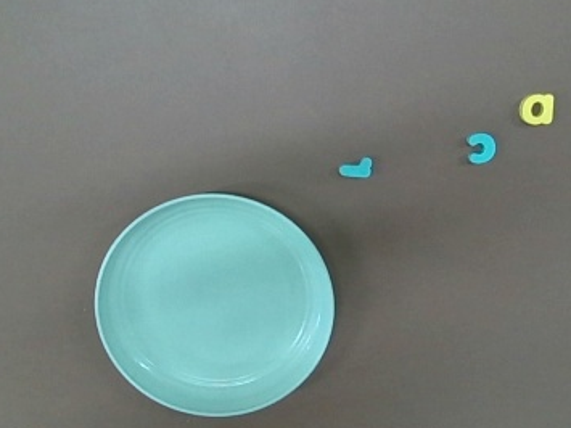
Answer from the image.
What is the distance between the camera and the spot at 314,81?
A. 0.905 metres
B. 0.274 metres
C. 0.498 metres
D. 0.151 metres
C
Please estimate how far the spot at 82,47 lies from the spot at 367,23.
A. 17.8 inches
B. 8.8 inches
B
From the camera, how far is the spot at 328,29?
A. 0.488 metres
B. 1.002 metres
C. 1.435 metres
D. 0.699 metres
A
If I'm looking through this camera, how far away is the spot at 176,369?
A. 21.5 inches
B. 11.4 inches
A
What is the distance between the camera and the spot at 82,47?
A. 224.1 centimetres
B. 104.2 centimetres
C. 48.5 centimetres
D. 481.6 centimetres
C
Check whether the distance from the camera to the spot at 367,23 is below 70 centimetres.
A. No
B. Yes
B
